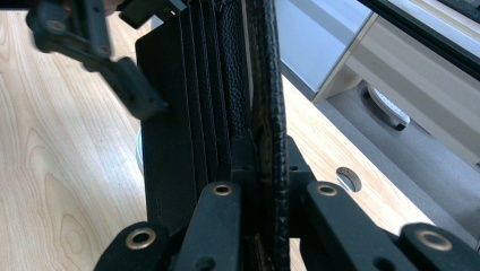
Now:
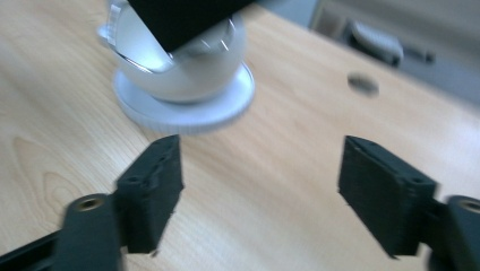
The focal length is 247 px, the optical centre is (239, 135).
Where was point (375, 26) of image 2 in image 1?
[387, 94]
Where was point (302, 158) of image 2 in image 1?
hidden
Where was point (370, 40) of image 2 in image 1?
[382, 101]
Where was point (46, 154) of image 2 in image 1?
[69, 195]
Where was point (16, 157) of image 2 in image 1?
[45, 193]
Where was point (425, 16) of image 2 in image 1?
[434, 100]
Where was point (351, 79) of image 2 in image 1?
[339, 172]
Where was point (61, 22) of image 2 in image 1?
hidden
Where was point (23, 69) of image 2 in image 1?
[66, 102]
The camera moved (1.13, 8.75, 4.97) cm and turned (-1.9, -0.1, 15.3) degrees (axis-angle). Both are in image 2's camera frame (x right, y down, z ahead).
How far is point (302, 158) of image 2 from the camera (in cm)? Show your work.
Match in image 1: hidden, so can't triangulate
Depth by eye ≈ 26.0 cm
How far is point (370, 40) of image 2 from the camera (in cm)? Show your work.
Match in image 1: (382, 101)
Lens distortion: small
With the camera's turn undone = (382, 101) rotated by (1.9, 0.1, -15.3) degrees = (368, 56)
Disparity in y = 56 - 40 = 16 px
Pixels from centre = 56 - 135 = -79 px
Depth = (focal length · move down - pixels from centre · move ahead) / disparity = (247 · 8.75 - (-79) · 4.97) / 16 = (2161.25 - (-392.63)) / 16 = 2553.88 / 16 = 159.6 cm
